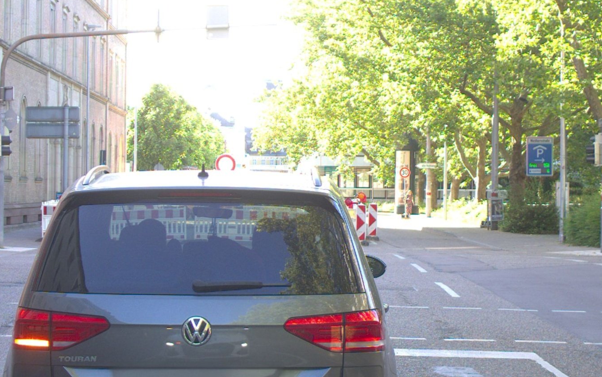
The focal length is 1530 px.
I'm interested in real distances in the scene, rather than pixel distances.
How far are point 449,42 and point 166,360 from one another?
51363mm

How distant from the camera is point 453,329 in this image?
55.2 feet

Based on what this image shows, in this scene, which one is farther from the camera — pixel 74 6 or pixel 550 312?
pixel 74 6

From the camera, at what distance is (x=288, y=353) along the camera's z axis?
20.0ft

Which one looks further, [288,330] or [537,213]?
[537,213]

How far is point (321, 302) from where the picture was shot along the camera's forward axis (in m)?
6.13

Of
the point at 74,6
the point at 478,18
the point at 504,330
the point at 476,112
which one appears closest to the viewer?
the point at 504,330

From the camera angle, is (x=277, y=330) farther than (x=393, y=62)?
No

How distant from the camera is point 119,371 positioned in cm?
605

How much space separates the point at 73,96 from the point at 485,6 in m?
19.8

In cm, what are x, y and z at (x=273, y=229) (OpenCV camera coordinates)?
(-12, 17, 633)

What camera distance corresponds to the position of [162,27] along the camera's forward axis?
3867cm

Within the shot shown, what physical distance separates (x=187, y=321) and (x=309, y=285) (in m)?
0.52

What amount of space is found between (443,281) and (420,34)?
3503 cm

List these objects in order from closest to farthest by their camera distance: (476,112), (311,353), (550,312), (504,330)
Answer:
(311,353), (504,330), (550,312), (476,112)

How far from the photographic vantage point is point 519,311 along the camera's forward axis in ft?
64.2

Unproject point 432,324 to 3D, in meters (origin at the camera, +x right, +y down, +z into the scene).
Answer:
(1.48, 1.53, 17.34)

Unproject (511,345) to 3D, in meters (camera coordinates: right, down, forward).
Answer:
(2.09, 1.56, 15.30)

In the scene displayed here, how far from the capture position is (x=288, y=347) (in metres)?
6.08

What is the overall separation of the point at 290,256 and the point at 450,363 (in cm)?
766

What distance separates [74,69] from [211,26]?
23.7 metres

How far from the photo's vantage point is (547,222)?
57897mm

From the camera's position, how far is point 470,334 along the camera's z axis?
53.5ft
